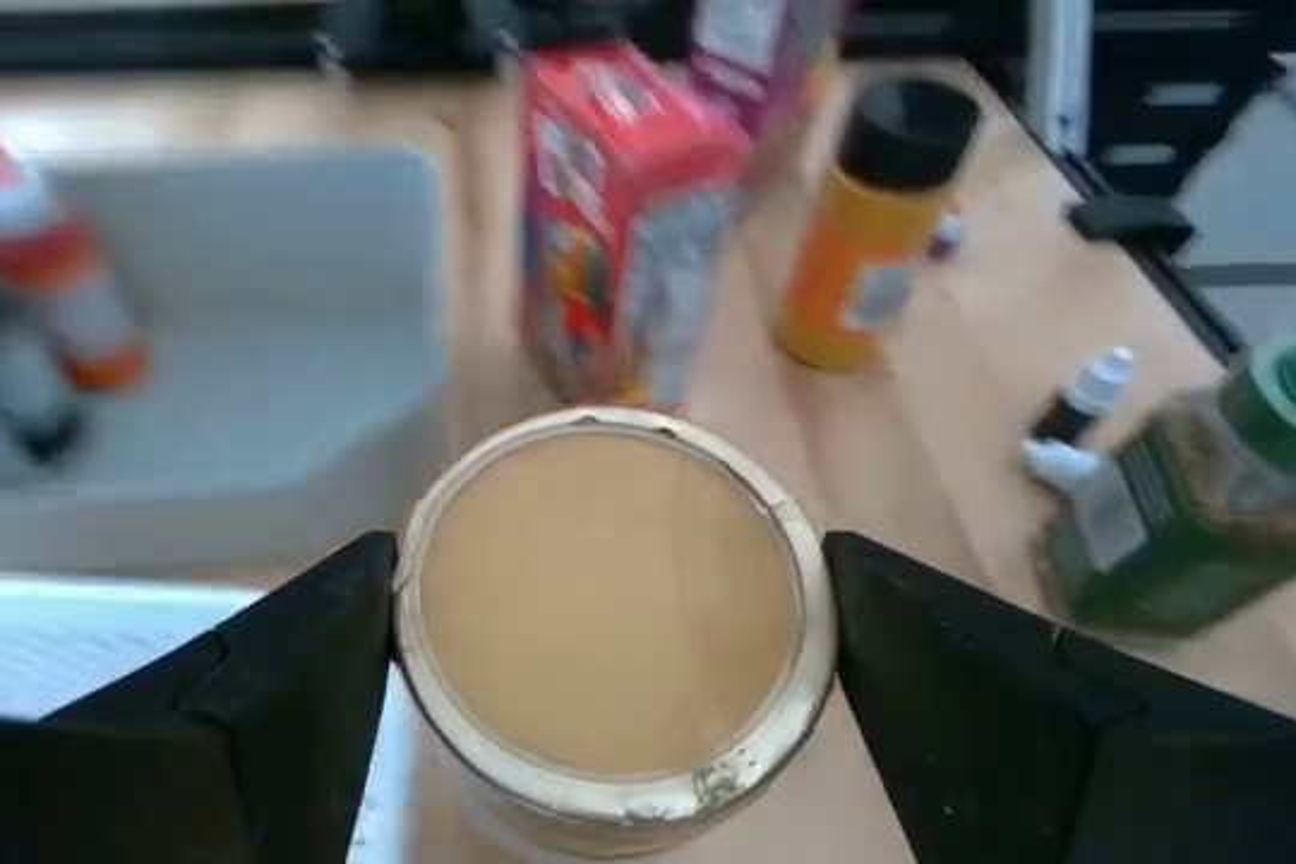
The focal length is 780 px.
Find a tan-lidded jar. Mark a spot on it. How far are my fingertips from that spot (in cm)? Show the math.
Where the fingertips would meet: at (616, 575), depth: about 11.0 cm
Tan-lidded jar: at (608, 610), depth: about 10.1 cm
Ahead = object depth - fingertip depth = 10.1 - 11.0 = -0.9 cm
Right of the fingertips: about -0.2 cm
Down from the fingertips: about 0.3 cm
Straight-line distance = sqrt(ahead^2 + right^2 + down^2) = sqrt((-0.9)^2 + (-0.2)^2 + 0.3^2) = 1.0 cm
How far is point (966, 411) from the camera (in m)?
0.33
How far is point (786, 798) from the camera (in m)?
0.23
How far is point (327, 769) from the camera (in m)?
0.08
